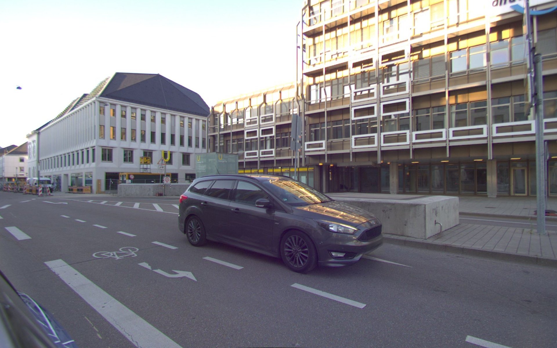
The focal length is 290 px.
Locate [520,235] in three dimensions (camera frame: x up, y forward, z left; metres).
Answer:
(-1.37, 6.52, -5.55)

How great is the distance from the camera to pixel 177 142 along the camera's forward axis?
49.6 metres

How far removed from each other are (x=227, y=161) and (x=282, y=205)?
24092mm

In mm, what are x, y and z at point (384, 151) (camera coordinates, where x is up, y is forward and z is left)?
(1808, 25108, -9608)

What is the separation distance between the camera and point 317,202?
487 centimetres

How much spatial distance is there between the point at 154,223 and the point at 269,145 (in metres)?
28.3

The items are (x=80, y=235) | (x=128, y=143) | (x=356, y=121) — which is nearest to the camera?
(x=80, y=235)

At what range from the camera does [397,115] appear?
80.8 feet

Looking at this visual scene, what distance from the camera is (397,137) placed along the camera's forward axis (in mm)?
24451

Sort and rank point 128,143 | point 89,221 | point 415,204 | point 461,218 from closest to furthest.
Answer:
1. point 415,204
2. point 461,218
3. point 89,221
4. point 128,143

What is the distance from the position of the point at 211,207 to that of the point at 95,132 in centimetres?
4296

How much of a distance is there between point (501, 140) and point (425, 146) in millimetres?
4613

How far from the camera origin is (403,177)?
30.5 m

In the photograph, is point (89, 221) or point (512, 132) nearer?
point (89, 221)

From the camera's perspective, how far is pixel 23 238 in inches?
287

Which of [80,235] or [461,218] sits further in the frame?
[461,218]

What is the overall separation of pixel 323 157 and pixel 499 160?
15.5 metres

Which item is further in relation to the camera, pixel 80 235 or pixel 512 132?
pixel 512 132

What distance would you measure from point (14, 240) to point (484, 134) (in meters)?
25.8

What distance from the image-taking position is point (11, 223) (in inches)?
401

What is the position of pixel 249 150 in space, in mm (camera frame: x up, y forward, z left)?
(3477, 45418, 3917)

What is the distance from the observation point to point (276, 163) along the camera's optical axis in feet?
114

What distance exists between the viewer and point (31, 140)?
70498mm
